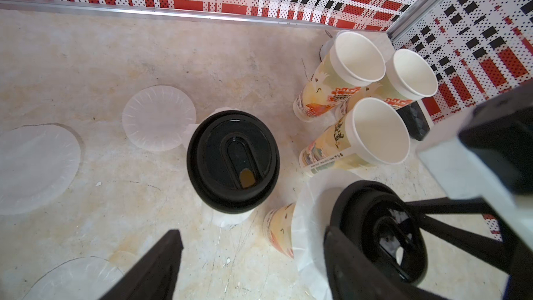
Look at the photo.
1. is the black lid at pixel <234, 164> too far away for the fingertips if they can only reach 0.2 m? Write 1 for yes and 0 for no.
0
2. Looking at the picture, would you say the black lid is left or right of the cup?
left
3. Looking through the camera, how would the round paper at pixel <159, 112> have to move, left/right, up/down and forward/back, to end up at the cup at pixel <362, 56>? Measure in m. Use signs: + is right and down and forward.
0.346, -0.085, -0.027
